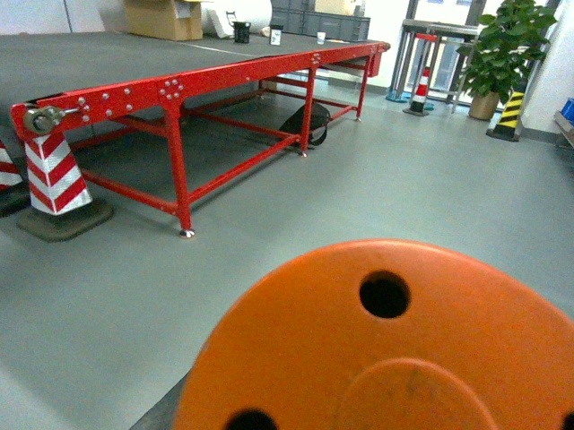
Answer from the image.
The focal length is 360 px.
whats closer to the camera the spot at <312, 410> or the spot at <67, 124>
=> spot at <312, 410>
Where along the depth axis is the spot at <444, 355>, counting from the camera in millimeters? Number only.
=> 68
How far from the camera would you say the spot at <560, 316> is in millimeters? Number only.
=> 73
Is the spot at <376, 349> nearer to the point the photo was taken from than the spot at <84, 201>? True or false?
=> true
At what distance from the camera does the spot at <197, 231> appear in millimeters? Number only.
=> 1954
